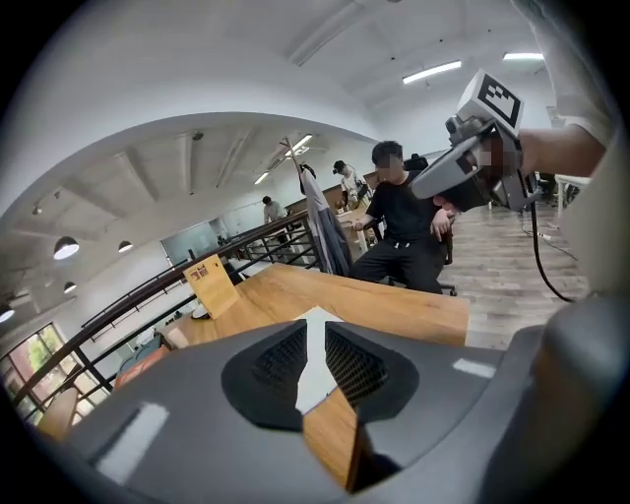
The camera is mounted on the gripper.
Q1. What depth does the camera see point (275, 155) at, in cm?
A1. 481.4 centimetres

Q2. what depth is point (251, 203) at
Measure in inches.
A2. 248.2 inches

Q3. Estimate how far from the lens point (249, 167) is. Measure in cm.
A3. 522.6 centimetres

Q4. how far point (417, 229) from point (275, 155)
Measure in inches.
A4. 218.9 inches

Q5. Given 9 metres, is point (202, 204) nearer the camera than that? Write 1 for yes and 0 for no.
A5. 1

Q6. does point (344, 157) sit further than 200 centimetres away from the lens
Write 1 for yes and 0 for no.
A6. 1

